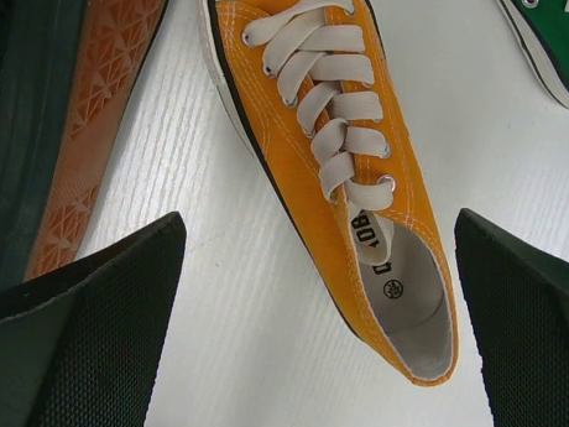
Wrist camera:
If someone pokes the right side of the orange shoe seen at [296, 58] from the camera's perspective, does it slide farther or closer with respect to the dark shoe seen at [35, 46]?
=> Closer
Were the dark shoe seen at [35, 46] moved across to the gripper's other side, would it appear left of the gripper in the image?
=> No
